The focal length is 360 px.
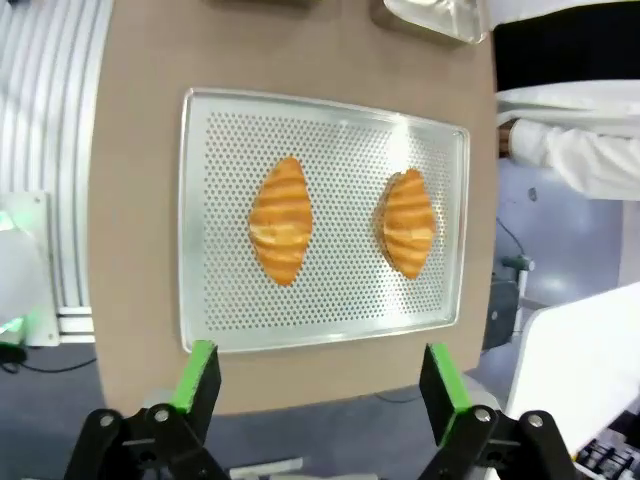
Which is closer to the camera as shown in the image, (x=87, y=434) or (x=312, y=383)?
(x=87, y=434)

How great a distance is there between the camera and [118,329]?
0.378 m

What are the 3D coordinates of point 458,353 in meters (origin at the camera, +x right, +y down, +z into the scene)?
(0.229, 0.181, 0.574)

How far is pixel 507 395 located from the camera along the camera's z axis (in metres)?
1.974

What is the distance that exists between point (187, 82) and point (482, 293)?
0.548m

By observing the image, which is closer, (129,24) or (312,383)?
(129,24)

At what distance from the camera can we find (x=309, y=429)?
1500mm

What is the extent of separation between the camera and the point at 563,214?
196.2cm

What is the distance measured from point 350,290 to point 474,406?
38.9 cm

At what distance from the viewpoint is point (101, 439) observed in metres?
0.072

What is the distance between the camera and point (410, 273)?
47.9 cm

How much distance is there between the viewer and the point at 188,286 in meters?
0.404

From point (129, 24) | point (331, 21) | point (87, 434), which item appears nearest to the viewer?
point (87, 434)

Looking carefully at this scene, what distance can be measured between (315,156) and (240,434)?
136.0 centimetres

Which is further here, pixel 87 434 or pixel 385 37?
pixel 385 37

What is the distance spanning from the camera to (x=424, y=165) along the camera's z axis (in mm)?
502

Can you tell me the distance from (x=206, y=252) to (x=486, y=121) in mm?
480

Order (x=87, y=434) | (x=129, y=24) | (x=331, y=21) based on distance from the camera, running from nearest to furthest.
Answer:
(x=87, y=434) → (x=129, y=24) → (x=331, y=21)

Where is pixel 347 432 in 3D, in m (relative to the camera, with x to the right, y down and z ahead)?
(0.111, 0.882, 1.576)

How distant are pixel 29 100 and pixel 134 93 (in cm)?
25.2

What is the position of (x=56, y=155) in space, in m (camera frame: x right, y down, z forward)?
(-0.406, -0.140, 0.432)

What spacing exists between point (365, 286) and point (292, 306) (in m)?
0.104

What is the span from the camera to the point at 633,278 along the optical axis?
2.437 meters
